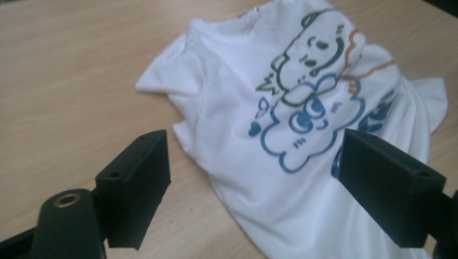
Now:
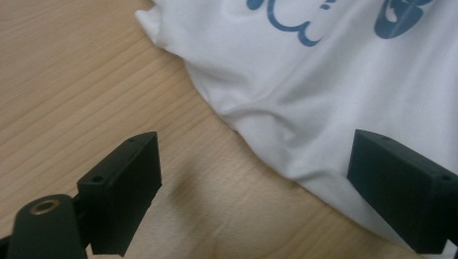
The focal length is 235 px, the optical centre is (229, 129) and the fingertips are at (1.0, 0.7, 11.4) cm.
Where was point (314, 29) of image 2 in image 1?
[289, 159]
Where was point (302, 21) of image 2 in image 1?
[281, 149]
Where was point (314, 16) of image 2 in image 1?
[289, 150]
